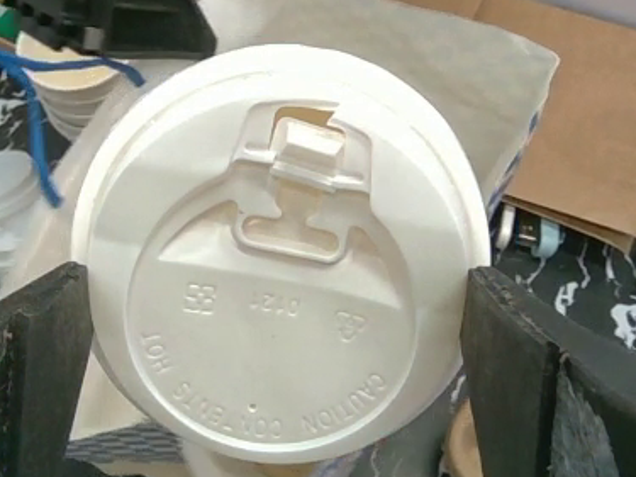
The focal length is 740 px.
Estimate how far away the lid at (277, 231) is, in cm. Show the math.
Actual size: about 8.3 cm
Edge pixels: (227, 53), (341, 453)
Size in the image = sqrt((341 - 227)^2 + (453 - 53)^2) = 416 px
Distance = focal length * actual size / size in the image = 740 * 8.3 / 416 = 14.8 cm
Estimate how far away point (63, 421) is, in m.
0.129
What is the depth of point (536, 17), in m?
0.749
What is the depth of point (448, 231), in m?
0.137
